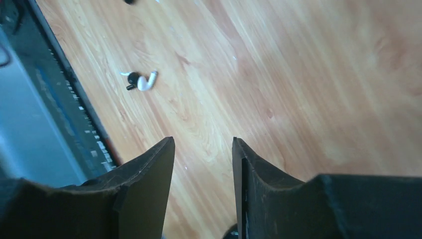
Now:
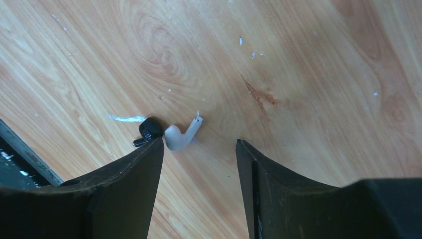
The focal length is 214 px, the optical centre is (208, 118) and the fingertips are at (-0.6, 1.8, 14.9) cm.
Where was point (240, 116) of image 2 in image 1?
[173, 71]
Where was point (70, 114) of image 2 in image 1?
[103, 71]
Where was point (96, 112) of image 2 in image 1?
[113, 69]
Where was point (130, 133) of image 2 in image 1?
[126, 82]
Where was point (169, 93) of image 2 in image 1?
[143, 58]
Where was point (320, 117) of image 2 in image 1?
[210, 73]
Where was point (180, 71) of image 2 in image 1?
[147, 46]
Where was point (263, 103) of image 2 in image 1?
[183, 64]
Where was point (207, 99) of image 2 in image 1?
[158, 61]
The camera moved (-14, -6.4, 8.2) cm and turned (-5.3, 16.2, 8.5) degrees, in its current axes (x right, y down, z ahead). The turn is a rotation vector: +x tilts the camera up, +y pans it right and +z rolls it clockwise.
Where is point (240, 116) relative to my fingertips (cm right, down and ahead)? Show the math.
In image 1: (173, 71)
Lens distortion: small
Corrected for the turn = (173, 71) rotated by (5.3, -16.2, -8.5) degrees = (95, 55)
Shift in x = 95 − 240 = -145 px
Pixels from centre = 95 − 208 = -113 px
Depth = (focal length × move right − pixels from centre × move ahead) / shift = (214 × (-14) − (-113) × 8.2) / (-145) = (-2996 − (-926.6)) / (-145) = -2069.4 / (-145) = 14.3 cm
Right of the camera = (x − centre x) × depth / focal length = (240 − 208) × 14.3 / 214 = 2.1 cm
Down from the camera = (y − centre y) × depth / focal length = (116 − 118) × 14.3 / 214 = -0.1 cm
Offset = (right, down, depth) − fingertips = (2.1, -0.1, 14.3) − (-0.6, 1.8, 14.9) = (2.7, -1.9, -0.6) cm
Between the fingers? maybe
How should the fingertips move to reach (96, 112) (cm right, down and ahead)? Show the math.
In image 1: (113, 69)
Lens distortion: small
Corrected for the turn = (113, 69) rotated by (5.3, -16.2, -8.5) degrees = (14, 59)
Shift in x = 14 − 96 = -82 px
Pixels from centre = 14 − 208 = -194 px
Depth = (focal length × move right − pixels from centre × move ahead) / shift = (214 × (-14) − (-194) × 8.2) / (-82) = (-2996 − (-1590.8)) / (-82) = -1405.2 / (-82) = 17.1 cm
Right of the camera = (x − centre x) × depth / focal length = (96 − 208) × 17.1 / 214 = -8.9 cm
Down from the camera = (y − centre y) × depth / focal length = (112 − 118) × 17.1 / 214 = -0.5 cm
Offset = (right, down, depth) − fingertips = (-8.9, -0.5, 17.1) − (-0.6, 1.8, 14.9) = (-8.3, -2.3, 2.2) cm
Between the fingers? no
